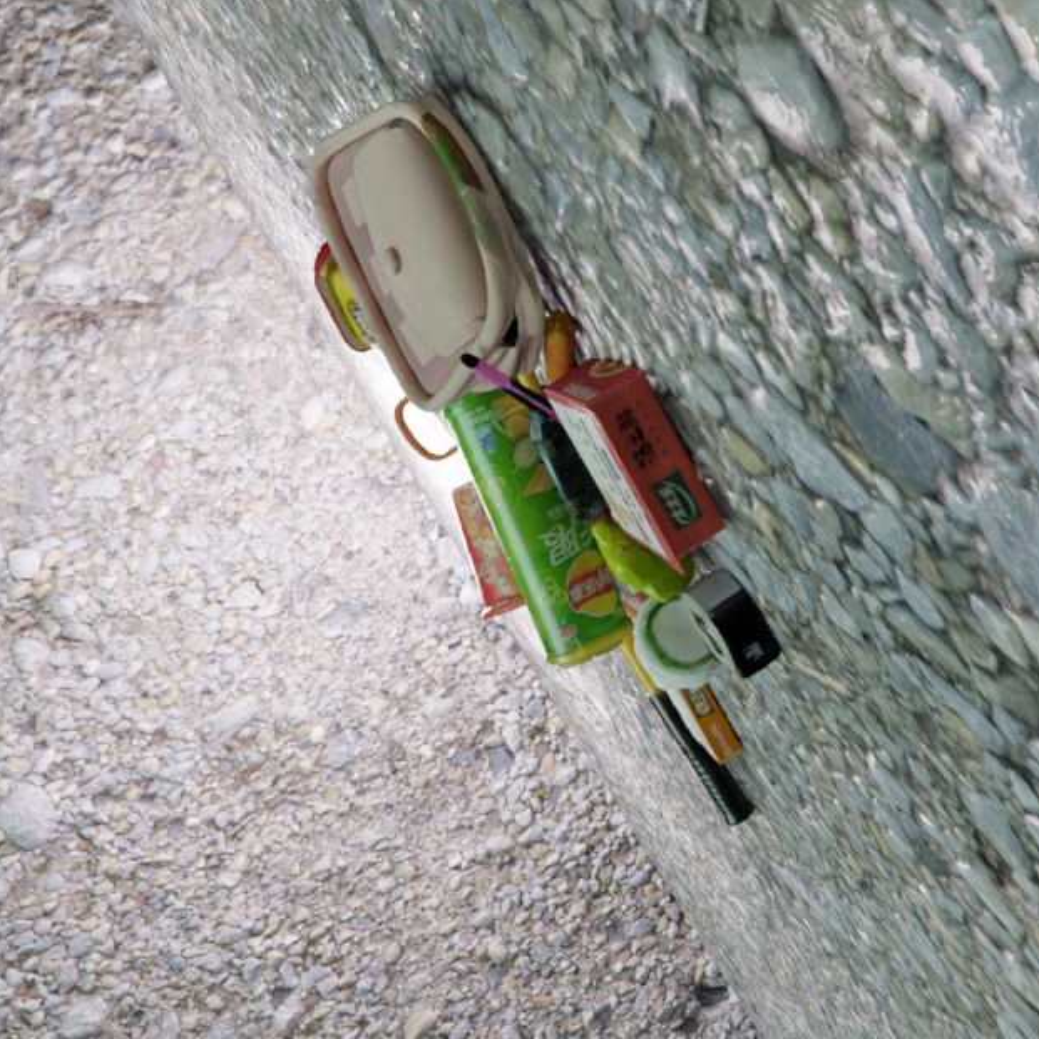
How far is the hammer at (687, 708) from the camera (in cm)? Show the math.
Opposite edges: (618, 594), (754, 803)
Physical span across the view ≈ 24.2 cm
Apparent span = √((754 - 618)² + (803 - 594)²) = 249 px
Focal length ≈ 1540 px
Distance = focal length × physical span / apparent span = 1540 × 24.2 / 249 = 149.7 cm
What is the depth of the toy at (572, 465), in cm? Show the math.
Opposite edges: (540, 421), (595, 518)
Physical span across the view ≈ 8.4 cm
Apparent span = √((595 - 540)² + (518 - 421)²) = 112 px
Distance = focal length × physical span / apparent span = 1540 × 8.4 / 112 = 115.5 cm
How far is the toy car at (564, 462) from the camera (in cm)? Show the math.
Opposite edges: (535, 411), (594, 521)
Physical span across the view ≈ 8.7 cm
Apparent span = √((594 - 535)² + (521 - 411)²) = 125 px
Distance = focal length × physical span / apparent span = 1540 × 8.7 / 125 = 107.2 cm
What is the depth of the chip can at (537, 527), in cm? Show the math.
Opposite edges: (484, 391), (596, 658)
Physical span across the view ≈ 21.4 cm
Apparent span = √((596 - 484)² + (658 - 391)²) = 290 px
Distance = focal length × physical span / apparent span = 1540 × 21.4 / 290 = 113.6 cm
